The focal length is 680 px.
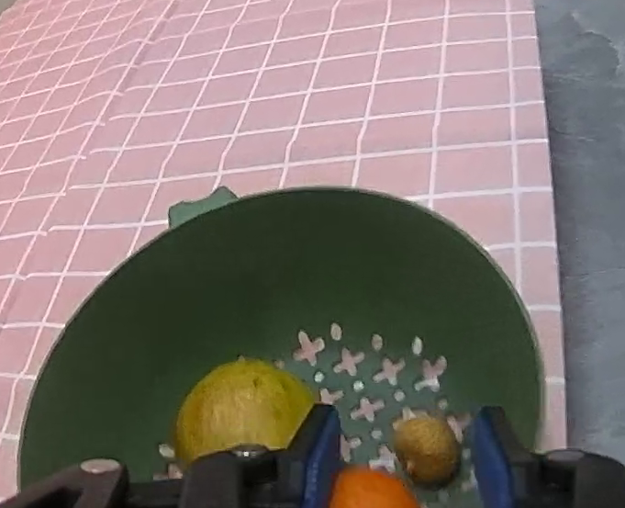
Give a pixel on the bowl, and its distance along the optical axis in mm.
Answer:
[271, 274], 312 mm

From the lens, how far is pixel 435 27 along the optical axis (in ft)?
1.609

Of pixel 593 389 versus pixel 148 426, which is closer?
pixel 148 426

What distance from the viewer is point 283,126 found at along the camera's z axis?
0.461 metres

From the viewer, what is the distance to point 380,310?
0.309 meters

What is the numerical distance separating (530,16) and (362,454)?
34.5cm

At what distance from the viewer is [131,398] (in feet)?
0.983

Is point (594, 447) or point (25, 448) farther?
point (594, 447)

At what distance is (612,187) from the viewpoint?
2.844ft

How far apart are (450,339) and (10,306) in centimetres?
30.1

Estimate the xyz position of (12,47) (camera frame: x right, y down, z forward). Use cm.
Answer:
(-36.4, -24.2, 74.3)

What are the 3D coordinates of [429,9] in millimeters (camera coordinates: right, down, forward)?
(87, -191, 510)

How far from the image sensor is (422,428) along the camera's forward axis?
0.877 ft

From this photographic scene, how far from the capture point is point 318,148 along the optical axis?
0.434m

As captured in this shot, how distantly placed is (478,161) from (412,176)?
0.129 ft

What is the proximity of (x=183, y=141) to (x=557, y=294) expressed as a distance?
0.953ft

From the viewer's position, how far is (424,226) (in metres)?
0.261

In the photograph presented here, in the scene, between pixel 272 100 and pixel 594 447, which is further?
pixel 594 447
